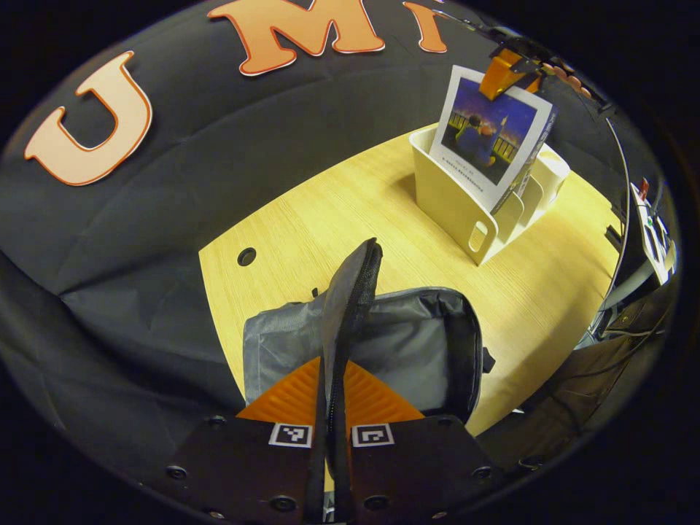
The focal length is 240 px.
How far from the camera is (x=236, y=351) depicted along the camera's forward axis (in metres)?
0.423

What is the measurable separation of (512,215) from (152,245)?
859mm

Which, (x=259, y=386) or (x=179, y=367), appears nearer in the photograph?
(x=259, y=386)

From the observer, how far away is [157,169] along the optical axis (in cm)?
34.0

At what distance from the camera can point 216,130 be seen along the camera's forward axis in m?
0.360

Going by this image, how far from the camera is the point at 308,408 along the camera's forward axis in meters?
0.080

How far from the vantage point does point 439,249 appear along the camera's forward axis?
1.537ft

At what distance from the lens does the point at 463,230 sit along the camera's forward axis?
413 mm

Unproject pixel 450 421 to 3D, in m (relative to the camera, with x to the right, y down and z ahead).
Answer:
(0.040, 0.067, 0.062)

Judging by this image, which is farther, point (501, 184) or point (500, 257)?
point (500, 257)

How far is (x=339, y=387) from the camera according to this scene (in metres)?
0.099

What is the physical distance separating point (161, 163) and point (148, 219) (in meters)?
0.173

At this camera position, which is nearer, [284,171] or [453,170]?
[453,170]

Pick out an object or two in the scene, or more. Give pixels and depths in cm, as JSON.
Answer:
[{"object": "shelf", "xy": [455, 203], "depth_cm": 38.4}, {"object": "bag", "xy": [414, 350], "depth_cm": 34.8}]

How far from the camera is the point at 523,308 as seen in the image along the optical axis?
0.370m

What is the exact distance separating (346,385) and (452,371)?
30.1 centimetres

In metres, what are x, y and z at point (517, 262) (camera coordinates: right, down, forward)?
(0.371, -0.002, 0.418)

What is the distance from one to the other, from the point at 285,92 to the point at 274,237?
1.347 feet
